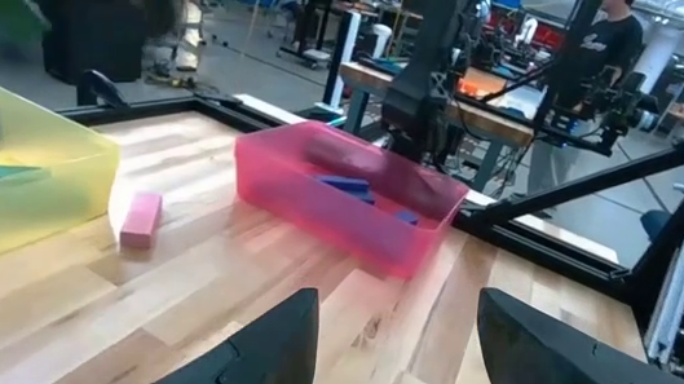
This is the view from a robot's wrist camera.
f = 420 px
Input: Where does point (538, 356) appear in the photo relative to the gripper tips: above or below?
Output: Below.
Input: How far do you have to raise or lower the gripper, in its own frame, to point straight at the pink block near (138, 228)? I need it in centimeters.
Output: Down: 6.5 cm.
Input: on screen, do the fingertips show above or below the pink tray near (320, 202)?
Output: Below.
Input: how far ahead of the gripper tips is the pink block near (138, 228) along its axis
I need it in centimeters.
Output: 25.6 cm.
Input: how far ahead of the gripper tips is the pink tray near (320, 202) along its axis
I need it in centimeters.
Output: 33.7 cm.
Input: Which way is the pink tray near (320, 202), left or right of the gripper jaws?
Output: Left.
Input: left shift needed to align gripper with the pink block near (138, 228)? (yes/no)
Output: Yes.
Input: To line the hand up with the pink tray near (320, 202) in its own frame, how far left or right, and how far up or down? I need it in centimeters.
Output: Left: 5.9 cm and down: 6.3 cm.
